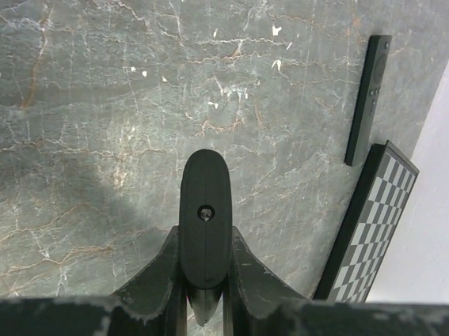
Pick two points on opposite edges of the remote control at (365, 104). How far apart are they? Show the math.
Real size ≈ 14.7 cm
Edge pixels: (353, 165), (381, 35)
Apparent size = √((381 − 353)² + (165 − 35)²) = 133 px
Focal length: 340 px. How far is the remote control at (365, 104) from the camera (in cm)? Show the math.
Depth = focal length × real size / apparent size = 340 × 14.7 / 133 = 37.6 cm
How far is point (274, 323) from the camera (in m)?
0.041
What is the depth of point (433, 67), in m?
0.604
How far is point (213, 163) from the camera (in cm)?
10.0
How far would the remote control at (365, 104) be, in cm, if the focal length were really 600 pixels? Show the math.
Depth = focal length × real size / apparent size = 600 × 14.7 / 133 = 66.3 cm
